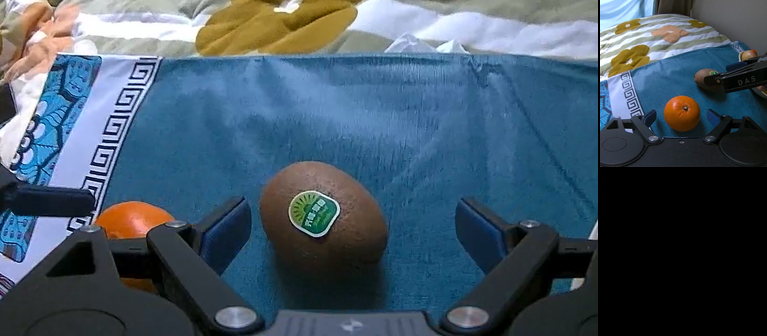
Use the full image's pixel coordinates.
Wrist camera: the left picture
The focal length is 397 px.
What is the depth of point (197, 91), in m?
0.255
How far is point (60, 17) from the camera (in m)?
0.709
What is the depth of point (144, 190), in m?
0.217
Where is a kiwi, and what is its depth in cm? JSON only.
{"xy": [323, 219], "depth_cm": 15.8}
